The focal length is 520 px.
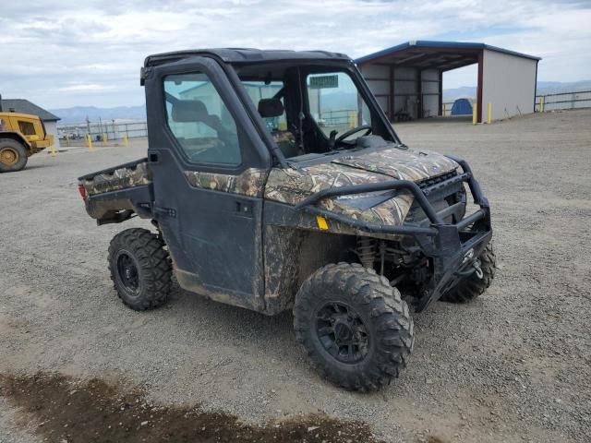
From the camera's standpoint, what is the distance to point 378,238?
136 inches

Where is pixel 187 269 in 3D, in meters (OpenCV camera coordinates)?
(-0.89, 0.39, 4.29)

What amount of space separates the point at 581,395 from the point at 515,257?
265 cm

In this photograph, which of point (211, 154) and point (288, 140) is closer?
point (211, 154)

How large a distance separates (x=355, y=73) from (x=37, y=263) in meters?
4.85

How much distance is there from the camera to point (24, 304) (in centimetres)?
545

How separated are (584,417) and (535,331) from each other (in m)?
1.12

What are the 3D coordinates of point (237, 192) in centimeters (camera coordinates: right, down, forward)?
(-41, -21, 367)

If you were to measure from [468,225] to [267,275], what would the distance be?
1504 mm

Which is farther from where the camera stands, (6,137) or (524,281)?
(6,137)

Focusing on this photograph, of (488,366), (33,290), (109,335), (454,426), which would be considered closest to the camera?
(454,426)

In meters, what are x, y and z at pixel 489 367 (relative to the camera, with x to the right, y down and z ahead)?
(1.36, 1.03, 3.64)

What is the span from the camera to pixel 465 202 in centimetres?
429

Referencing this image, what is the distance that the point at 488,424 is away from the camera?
3.05 meters

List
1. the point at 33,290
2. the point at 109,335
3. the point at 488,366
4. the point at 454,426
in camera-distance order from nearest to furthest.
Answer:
the point at 454,426, the point at 488,366, the point at 109,335, the point at 33,290

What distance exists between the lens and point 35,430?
3.30 m

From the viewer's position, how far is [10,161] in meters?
18.0

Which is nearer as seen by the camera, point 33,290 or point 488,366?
point 488,366

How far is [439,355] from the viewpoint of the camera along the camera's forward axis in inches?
151

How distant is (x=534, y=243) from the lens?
6152 mm

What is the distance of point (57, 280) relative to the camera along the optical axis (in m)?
6.11

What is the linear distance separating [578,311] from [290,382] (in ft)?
8.37

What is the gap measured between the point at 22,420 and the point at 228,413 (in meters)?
1.38
